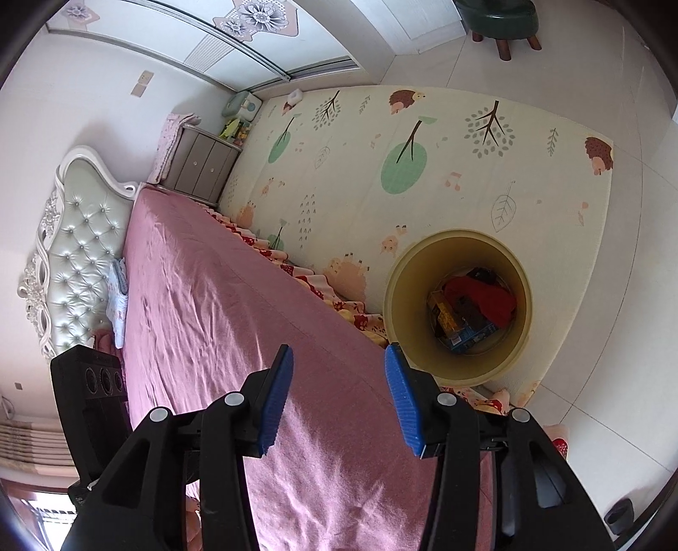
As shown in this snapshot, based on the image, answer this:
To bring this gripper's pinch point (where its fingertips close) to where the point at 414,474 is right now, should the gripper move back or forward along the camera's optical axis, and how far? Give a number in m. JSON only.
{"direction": "forward", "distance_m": 0.082}

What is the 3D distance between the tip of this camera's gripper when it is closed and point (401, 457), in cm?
19.1

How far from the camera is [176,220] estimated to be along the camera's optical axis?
30.16 inches

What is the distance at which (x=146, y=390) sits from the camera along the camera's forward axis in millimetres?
768

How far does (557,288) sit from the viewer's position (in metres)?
0.501

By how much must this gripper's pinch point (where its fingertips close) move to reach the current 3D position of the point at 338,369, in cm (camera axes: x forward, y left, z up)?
(22.1, -0.1, -8.1)

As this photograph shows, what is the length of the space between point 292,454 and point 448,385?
0.954 feet

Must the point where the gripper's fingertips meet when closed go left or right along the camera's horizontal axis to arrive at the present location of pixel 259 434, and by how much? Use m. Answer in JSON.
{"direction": "left", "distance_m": 0.026}

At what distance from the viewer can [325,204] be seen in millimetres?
989

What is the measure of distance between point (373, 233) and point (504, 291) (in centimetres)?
47.0

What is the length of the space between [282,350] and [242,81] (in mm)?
1908

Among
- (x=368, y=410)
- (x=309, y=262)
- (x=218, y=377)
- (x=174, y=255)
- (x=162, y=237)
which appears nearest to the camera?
(x=368, y=410)

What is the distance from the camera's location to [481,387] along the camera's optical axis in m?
0.592

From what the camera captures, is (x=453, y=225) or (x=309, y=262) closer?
(x=453, y=225)

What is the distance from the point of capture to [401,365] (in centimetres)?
10.3

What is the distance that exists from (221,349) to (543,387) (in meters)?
0.770

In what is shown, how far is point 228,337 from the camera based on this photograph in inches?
15.38

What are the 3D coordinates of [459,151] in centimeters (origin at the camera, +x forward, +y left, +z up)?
(68.9, -38.9, 42.5)

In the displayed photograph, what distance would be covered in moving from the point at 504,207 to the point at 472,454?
748 mm

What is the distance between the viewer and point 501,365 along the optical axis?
14.26 inches

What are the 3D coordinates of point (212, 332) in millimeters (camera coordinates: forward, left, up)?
(421, 223, -86)

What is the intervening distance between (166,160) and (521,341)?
1.788 meters

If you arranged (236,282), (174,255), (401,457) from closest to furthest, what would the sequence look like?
(401,457) → (236,282) → (174,255)

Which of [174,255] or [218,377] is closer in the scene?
[218,377]

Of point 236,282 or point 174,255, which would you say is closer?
point 236,282

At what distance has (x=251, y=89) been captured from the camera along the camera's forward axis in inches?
53.74

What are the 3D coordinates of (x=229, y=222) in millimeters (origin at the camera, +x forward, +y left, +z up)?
(1149, 519, 298)
